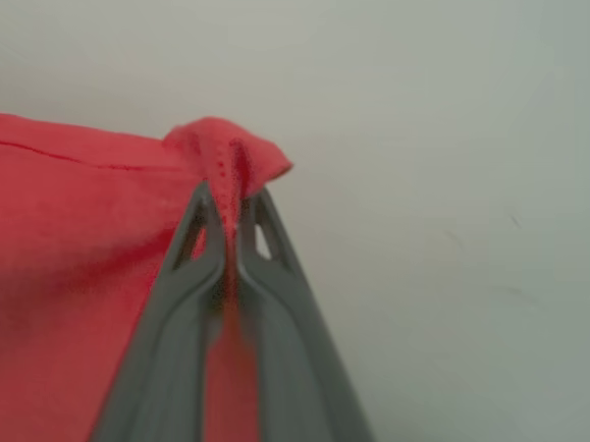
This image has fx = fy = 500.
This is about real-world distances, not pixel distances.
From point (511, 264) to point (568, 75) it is 0.121 metres.
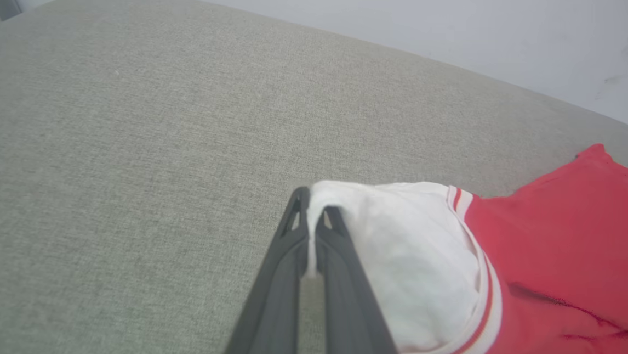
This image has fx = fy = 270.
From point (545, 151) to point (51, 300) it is 0.440 metres.
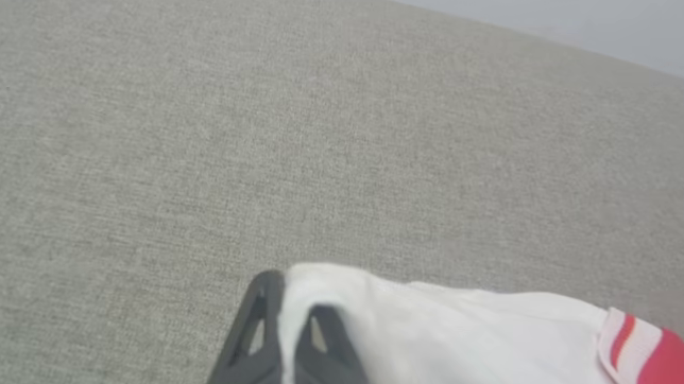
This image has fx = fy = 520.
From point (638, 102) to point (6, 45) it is 0.381 metres.
